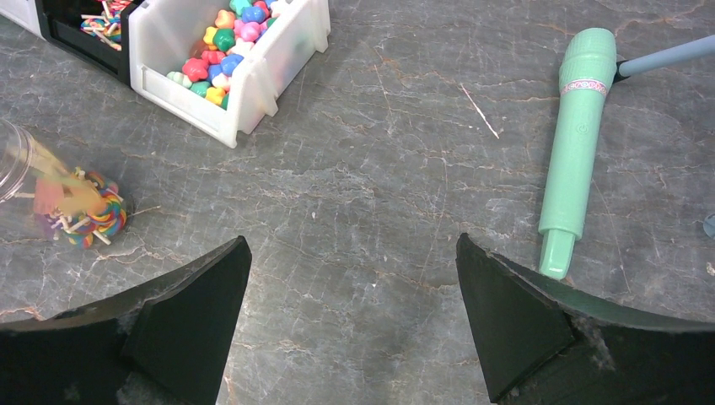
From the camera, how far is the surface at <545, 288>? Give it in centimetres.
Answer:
9.1
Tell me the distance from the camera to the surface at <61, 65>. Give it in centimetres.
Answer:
38.5
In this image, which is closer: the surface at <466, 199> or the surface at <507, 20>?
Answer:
surface at <466, 199>
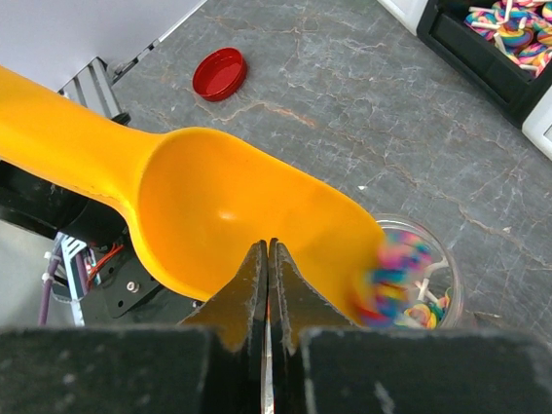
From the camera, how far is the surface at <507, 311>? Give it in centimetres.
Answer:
25.3
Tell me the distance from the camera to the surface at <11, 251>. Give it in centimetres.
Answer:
52.0
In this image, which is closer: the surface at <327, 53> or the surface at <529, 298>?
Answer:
surface at <529, 298>
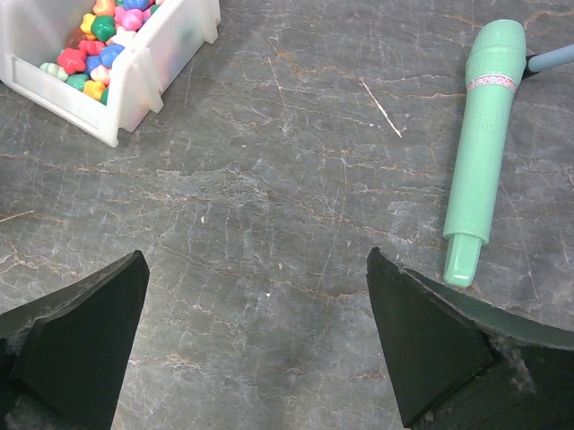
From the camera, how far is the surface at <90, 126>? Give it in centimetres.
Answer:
29.6
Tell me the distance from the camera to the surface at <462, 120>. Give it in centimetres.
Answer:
35.8
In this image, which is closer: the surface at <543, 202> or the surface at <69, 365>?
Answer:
surface at <69, 365>
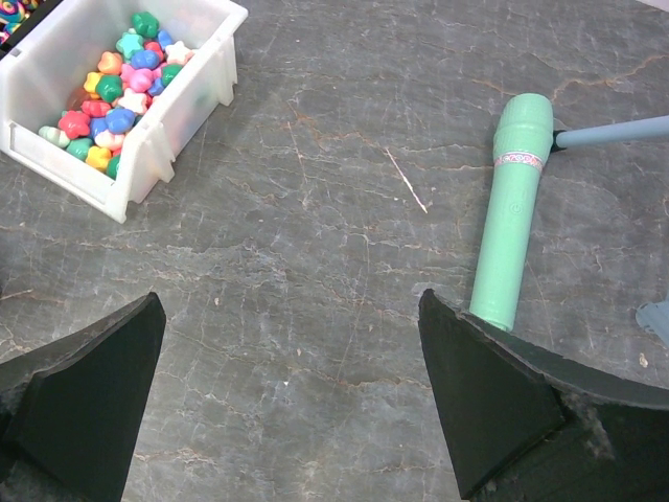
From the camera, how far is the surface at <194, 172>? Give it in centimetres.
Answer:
37.1
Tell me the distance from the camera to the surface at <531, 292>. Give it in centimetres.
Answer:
37.6
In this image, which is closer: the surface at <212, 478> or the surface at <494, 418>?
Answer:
surface at <494, 418>
